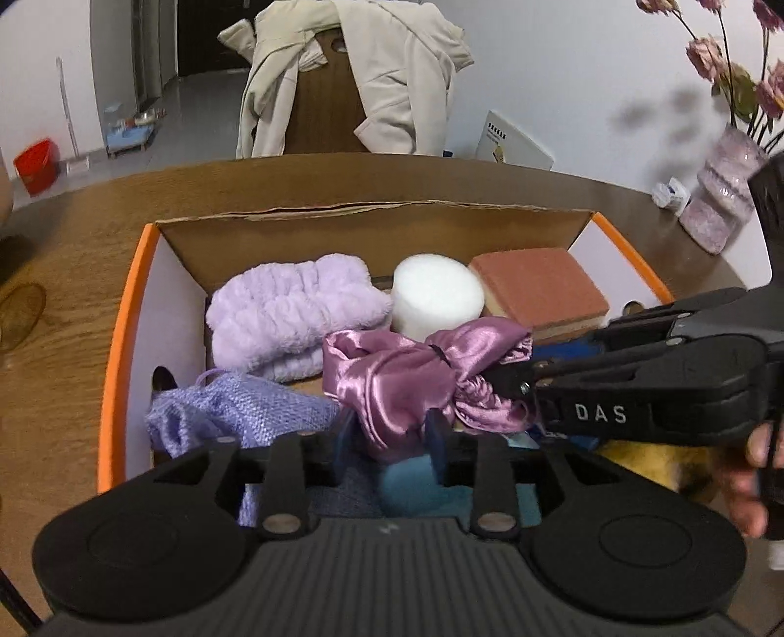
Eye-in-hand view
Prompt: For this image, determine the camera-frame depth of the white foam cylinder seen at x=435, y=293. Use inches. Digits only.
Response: 8.8

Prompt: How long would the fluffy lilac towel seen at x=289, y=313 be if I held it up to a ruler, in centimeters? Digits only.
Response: 9.8

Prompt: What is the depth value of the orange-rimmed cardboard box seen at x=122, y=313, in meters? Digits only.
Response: 0.128

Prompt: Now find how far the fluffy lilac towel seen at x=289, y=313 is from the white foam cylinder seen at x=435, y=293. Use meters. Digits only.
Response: 0.089

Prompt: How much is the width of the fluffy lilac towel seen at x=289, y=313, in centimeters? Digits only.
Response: 6.5

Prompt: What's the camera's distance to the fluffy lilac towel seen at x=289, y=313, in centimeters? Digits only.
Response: 18.5

